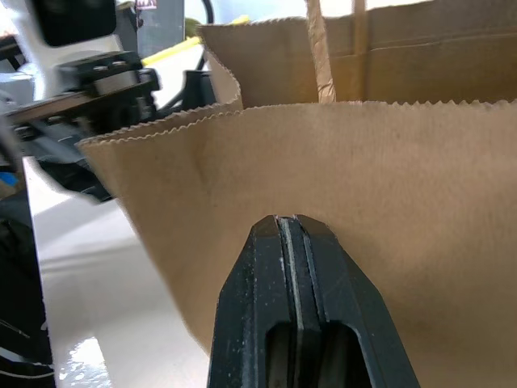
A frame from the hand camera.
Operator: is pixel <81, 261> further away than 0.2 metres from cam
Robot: yes
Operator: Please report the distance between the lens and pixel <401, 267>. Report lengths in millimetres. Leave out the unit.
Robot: 88
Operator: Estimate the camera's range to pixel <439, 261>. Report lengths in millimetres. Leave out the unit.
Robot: 82
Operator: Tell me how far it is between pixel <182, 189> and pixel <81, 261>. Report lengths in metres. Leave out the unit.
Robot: 0.212
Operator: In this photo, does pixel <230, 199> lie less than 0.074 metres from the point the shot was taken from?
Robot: no
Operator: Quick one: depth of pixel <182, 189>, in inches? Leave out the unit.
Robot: 3.9
